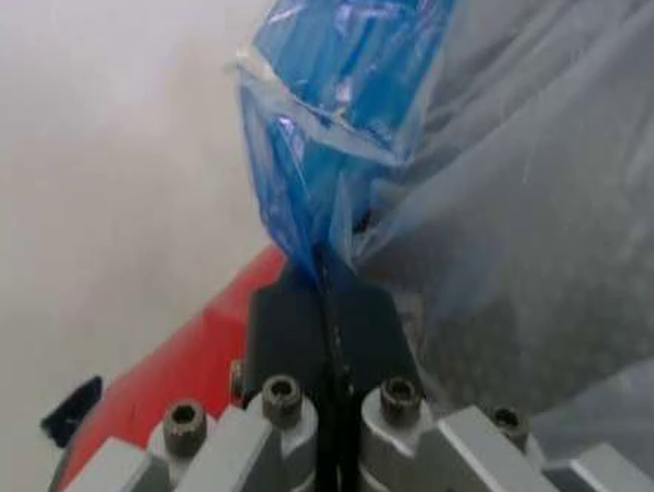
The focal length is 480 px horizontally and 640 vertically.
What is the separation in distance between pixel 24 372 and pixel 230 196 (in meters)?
0.274

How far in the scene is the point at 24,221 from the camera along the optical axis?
37.7 cm

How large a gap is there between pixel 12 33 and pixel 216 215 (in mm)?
269

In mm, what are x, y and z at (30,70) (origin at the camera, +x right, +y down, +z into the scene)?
(-235, -105, 358)

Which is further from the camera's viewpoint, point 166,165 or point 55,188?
point 166,165

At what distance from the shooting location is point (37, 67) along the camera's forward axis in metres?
0.362

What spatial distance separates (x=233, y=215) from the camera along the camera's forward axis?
1.958 feet

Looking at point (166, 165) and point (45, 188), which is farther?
point (166, 165)

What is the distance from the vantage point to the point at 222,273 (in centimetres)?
60.3

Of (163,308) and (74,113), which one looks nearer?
(74,113)

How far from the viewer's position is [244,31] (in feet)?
1.793

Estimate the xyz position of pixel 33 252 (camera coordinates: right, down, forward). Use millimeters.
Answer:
(-254, 4, 388)

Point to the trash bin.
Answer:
(169, 390)

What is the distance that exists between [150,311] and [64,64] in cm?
21.6

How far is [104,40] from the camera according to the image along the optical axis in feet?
1.335

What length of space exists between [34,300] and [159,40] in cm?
21.7

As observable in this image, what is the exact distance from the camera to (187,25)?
47.9 cm

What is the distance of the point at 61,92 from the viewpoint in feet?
1.258
